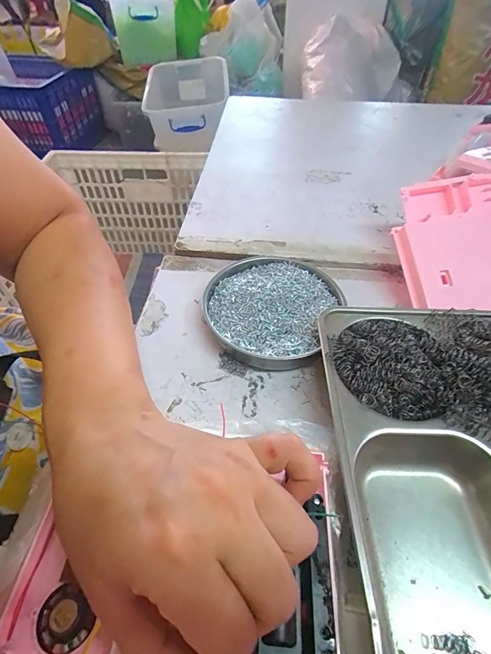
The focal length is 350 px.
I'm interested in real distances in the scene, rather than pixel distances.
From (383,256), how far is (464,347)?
17.6 centimetres

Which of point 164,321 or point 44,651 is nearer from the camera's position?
point 44,651

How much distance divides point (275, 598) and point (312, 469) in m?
0.054

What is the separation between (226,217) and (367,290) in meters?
0.205

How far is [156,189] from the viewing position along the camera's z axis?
1.292 meters

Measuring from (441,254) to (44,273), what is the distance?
416 millimetres

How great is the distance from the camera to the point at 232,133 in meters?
0.678

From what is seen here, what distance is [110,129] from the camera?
2175mm

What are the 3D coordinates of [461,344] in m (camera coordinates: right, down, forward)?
(0.166, 0.013, 0.271)

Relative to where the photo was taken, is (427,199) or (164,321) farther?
(427,199)

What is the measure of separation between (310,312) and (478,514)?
199mm

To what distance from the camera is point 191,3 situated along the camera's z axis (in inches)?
78.97

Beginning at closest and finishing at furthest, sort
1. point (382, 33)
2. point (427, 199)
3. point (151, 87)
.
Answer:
point (427, 199) → point (382, 33) → point (151, 87)

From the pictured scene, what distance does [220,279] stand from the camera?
37.1 centimetres

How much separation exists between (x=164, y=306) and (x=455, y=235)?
33.3cm

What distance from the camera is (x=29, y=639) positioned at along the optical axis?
171 millimetres

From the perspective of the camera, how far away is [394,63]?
1635 mm

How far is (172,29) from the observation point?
182.4 centimetres

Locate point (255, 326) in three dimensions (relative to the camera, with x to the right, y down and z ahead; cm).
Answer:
(1.0, 0.0, 33.1)

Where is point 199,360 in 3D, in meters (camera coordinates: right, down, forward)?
(-0.042, 0.031, 0.321)

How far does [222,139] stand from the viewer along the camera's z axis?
655 mm

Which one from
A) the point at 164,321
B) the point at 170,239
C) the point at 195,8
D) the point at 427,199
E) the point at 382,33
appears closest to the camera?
the point at 164,321

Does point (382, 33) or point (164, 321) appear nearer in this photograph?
point (164, 321)
